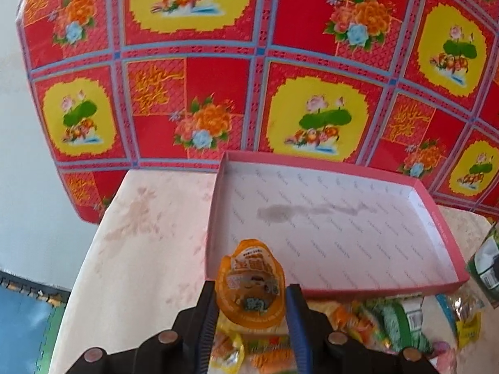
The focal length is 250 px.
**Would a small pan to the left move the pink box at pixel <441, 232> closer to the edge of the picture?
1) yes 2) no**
1) yes

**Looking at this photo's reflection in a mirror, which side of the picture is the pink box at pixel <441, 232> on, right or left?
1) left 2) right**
1) left

